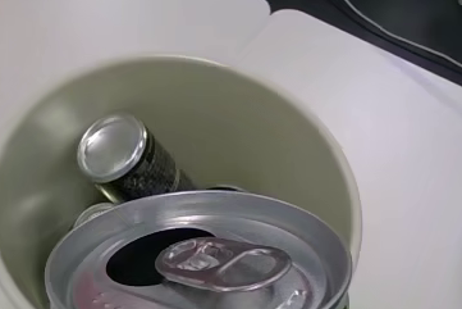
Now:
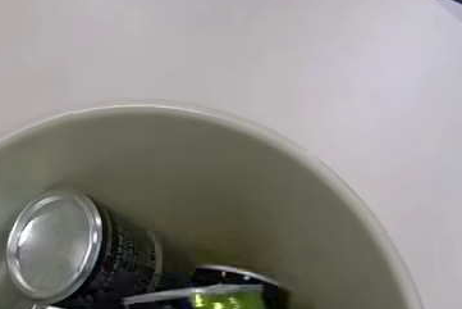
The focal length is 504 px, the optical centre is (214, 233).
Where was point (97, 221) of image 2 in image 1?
[144, 133]
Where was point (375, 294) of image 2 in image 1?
[321, 177]
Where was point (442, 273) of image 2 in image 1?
[379, 245]
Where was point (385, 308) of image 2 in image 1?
[327, 183]
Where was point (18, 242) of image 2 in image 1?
[87, 143]
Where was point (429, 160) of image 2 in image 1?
[370, 164]
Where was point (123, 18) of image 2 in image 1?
[135, 47]
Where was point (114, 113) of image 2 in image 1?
[161, 60]
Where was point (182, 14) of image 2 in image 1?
[181, 47]
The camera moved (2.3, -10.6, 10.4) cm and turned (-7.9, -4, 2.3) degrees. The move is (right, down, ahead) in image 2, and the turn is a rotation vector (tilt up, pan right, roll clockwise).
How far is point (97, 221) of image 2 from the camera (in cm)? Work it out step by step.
In image 1: (144, 133)
Lens distortion: small
Corrected for the turn = (144, 133) rotated by (7.9, 4, -2.3) degrees = (172, 62)
Parallax in y = 62 − 221 = -159 px
Pixels from centre = 62 − 233 = -171 px
Depth = (focal length × move down − pixels from centre × move ahead) / parallax = (504 × (-10.6) − (-171) × 10.4) / (-159) = (-5342.4 − (-1778.4)) / (-159) = -3564 / (-159) = 22.4 cm
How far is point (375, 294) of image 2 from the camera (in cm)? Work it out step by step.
In image 1: (321, 177)
Lens distortion: small
Corrected for the turn = (321, 177) rotated by (7.9, 4, -2.3) degrees = (358, 98)
Parallax in y = 98 − 294 = -196 px
Pixels from centre = 98 − 233 = -135 px
Depth = (focal length × move down − pixels from centre × move ahead) / parallax = (504 × (-10.6) − (-135) × 10.4) / (-196) = (-5342.4 − (-1404)) / (-196) = -3938.4 / (-196) = 20.1 cm
